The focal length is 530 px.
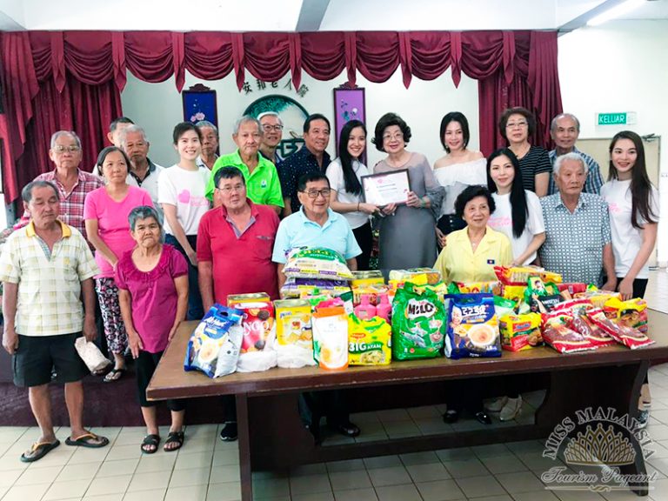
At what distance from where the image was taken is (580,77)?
302 inches

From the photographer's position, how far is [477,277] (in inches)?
109

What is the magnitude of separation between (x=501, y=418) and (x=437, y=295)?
4.94 feet

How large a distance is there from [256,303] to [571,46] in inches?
284

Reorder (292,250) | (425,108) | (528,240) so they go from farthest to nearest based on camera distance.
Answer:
1. (425,108)
2. (528,240)
3. (292,250)

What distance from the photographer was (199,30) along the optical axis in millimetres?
5621

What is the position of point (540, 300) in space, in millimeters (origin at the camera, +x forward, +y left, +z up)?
(2293, -890, -215)

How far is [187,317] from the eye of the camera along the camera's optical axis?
11.3 ft

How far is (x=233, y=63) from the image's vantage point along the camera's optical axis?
5.65 meters

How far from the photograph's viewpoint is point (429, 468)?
271 cm

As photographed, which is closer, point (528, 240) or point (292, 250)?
point (292, 250)

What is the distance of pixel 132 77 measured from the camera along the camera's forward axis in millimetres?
7137

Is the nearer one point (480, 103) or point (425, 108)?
point (480, 103)

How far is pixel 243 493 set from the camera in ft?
7.00

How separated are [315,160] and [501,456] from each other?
2.16 meters

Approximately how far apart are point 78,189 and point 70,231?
56cm

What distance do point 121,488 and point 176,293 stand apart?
3.26 ft

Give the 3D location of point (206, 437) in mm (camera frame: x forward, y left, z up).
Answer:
(3146, 753, -1103)

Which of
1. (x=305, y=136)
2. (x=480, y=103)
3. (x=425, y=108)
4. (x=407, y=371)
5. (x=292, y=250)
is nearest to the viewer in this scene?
(x=407, y=371)

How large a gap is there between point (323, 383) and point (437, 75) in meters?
4.84

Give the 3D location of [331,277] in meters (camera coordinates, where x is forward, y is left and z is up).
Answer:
(2.46, 0.01, -0.12)

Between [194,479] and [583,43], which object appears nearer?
[194,479]

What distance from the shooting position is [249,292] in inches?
113
